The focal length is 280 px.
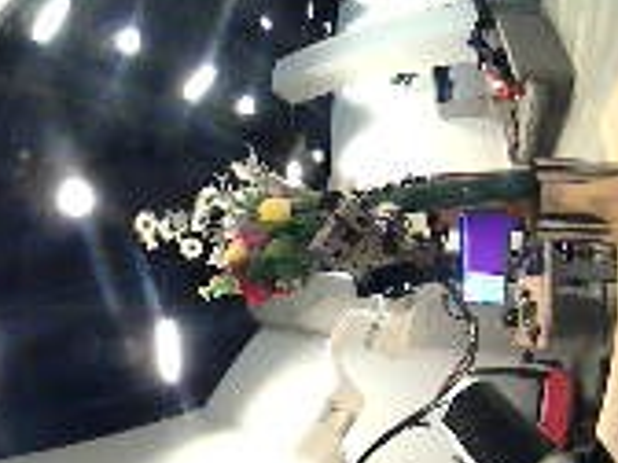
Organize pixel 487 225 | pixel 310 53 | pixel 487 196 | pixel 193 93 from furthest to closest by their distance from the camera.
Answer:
pixel 310 53 → pixel 193 93 → pixel 487 225 → pixel 487 196

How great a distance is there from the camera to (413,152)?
4302 mm

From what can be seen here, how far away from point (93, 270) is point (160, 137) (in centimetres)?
158.2

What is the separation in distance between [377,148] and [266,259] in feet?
15.164

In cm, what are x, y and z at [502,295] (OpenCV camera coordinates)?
(144.5, 41.7, 177.3)

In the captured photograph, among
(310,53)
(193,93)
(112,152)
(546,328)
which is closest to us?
(546,328)

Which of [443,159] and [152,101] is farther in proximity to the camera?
[443,159]

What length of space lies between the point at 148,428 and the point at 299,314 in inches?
86.41

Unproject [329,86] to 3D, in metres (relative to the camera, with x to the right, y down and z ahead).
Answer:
(0.291, -2.294, 4.256)

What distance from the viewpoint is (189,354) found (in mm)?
3013

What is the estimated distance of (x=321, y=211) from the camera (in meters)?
0.419

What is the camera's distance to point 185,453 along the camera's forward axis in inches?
73.40

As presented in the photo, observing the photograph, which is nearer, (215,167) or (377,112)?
(215,167)

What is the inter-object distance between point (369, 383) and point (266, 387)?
1.212 metres

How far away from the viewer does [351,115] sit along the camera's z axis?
196.44 inches

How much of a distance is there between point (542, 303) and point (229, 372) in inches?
134.66

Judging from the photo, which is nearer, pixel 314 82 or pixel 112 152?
pixel 112 152

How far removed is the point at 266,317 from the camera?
3.653 metres

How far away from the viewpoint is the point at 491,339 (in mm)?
1998

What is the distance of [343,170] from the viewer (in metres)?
4.896

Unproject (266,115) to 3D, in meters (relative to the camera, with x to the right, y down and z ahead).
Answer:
(-0.664, -1.849, 4.384)

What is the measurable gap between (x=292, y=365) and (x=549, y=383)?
8.360 ft

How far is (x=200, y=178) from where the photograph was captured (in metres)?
3.403
